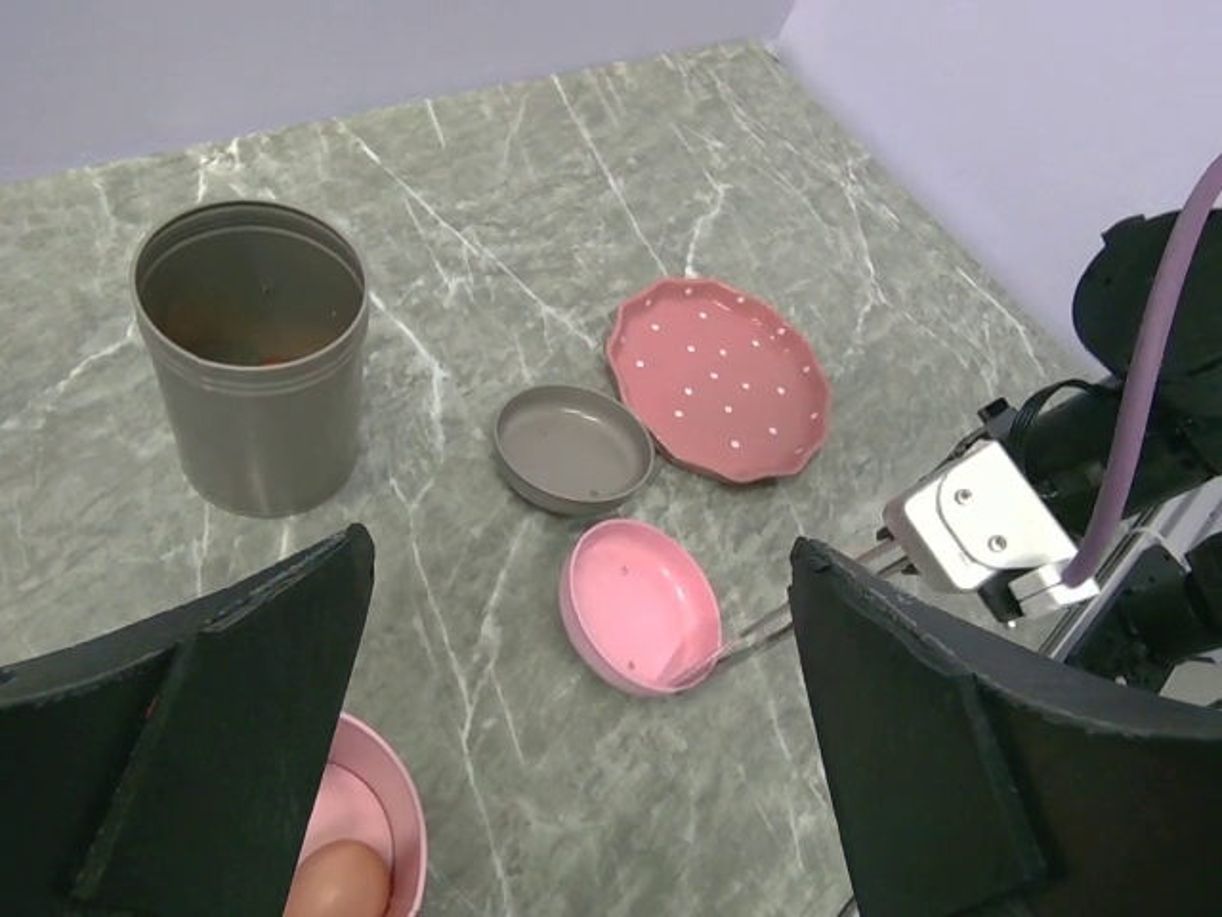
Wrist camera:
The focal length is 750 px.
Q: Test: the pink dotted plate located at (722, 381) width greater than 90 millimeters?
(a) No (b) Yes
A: b
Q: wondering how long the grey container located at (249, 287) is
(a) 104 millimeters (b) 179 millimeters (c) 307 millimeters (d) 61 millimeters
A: b
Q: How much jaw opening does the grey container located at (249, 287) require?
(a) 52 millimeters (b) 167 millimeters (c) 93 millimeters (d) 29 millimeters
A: c
